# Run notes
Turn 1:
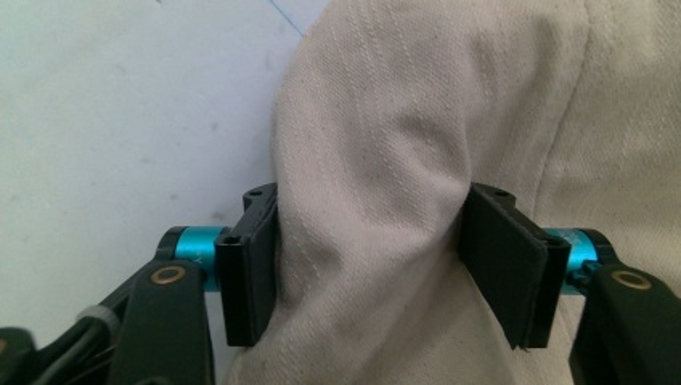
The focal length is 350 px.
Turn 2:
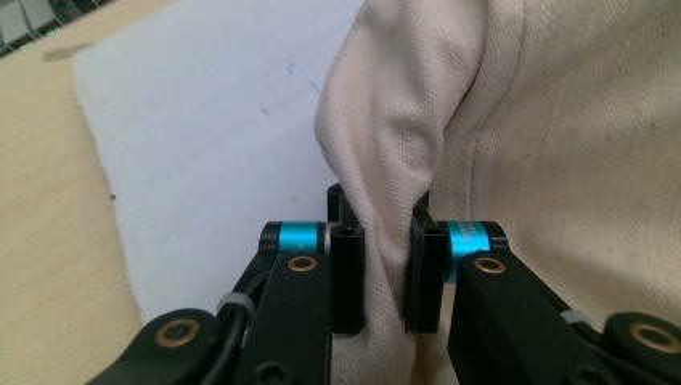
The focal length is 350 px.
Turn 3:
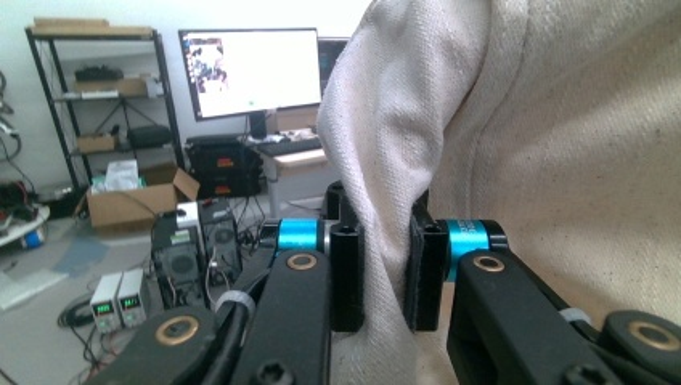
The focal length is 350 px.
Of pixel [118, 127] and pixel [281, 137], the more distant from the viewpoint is pixel [118, 127].
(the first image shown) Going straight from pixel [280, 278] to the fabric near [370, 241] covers 1.0 inches.
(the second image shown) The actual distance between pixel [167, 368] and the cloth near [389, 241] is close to 2.2 inches.
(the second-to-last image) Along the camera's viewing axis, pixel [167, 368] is 1.9 inches out.
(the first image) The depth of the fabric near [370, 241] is 3.1 inches.
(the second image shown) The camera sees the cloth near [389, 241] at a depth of 3.5 inches.
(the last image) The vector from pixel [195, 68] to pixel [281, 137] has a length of 19.5 inches.
